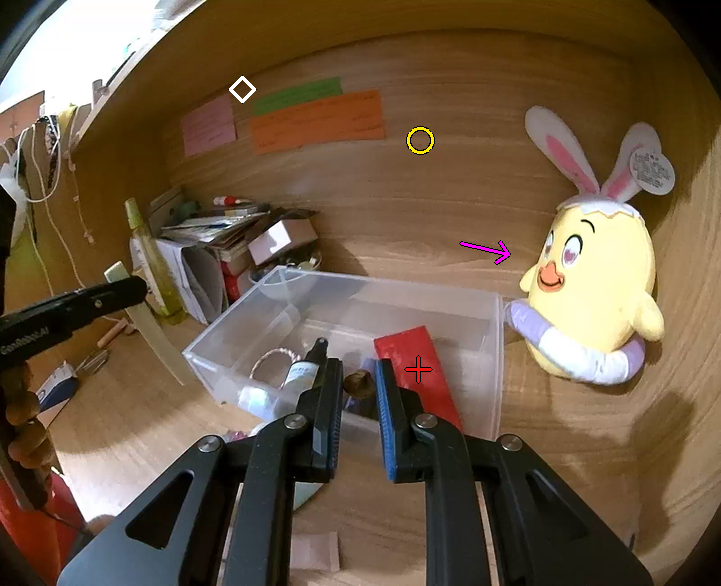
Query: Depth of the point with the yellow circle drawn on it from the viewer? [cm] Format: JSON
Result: {"estimate_cm": 28.1}
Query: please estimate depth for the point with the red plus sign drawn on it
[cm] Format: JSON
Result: {"estimate_cm": 24.6}
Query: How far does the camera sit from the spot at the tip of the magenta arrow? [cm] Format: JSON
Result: {"estimate_cm": 31.4}
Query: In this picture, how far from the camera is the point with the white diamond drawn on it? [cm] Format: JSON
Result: {"estimate_cm": 30.6}
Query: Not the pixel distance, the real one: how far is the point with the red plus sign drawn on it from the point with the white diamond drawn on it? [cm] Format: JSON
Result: {"estimate_cm": 45.0}
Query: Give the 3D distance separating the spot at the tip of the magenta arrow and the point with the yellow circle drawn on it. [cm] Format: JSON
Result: {"estimate_cm": 17.8}
